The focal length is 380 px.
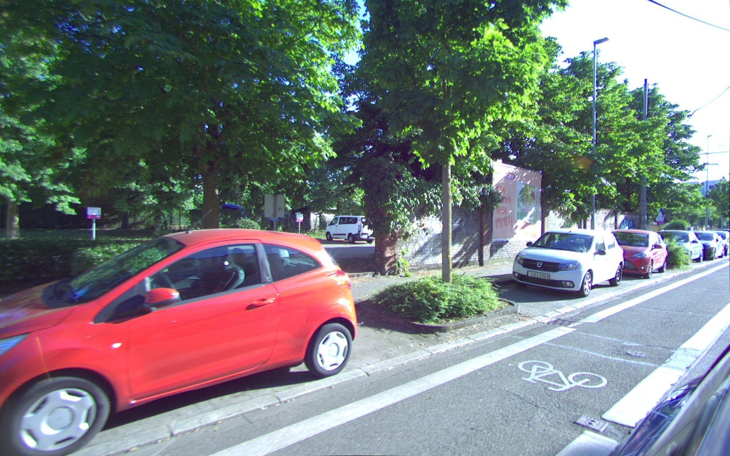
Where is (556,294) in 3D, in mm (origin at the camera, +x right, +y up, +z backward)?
(4594, -1603, -8829)

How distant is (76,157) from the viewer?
6506mm

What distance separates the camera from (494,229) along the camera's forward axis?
13178 millimetres

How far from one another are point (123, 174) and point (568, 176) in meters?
16.2

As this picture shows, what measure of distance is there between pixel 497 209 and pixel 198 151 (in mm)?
9817

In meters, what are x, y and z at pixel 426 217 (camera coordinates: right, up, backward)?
(1.88, 0.16, -10.82)

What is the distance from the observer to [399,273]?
390 inches

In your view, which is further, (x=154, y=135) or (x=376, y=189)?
(x=376, y=189)

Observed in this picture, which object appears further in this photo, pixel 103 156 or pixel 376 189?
pixel 376 189

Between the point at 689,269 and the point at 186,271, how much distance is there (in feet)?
58.8

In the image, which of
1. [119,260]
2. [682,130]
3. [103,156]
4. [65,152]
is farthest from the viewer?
[682,130]

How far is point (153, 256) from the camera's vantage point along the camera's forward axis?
3.22 metres

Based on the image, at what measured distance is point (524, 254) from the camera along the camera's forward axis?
31.2ft

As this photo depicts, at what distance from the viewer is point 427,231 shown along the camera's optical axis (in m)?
10.9

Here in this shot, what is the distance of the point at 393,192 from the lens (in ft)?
31.0

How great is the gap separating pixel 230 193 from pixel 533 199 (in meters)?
21.4

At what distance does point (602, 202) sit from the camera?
72.1 feet

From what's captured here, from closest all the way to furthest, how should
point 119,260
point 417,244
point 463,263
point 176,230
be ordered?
point 119,260, point 176,230, point 417,244, point 463,263

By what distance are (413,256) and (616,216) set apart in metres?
16.6

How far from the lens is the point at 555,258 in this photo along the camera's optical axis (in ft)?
29.2

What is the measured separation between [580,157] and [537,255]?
8.37m

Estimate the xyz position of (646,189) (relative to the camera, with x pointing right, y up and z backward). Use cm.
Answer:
(1770, 205, -2328)
